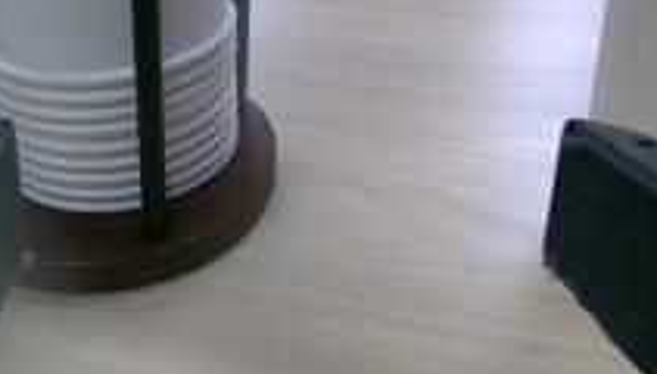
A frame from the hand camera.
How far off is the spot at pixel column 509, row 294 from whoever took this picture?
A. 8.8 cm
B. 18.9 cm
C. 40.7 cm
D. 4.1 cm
B

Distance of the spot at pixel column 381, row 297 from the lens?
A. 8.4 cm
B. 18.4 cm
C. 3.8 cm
B

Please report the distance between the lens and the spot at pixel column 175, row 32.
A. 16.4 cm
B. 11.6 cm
A

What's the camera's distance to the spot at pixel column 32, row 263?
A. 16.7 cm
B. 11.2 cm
A

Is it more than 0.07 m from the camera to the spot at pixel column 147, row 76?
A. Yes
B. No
A

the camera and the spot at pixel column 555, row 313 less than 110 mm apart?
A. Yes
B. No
B

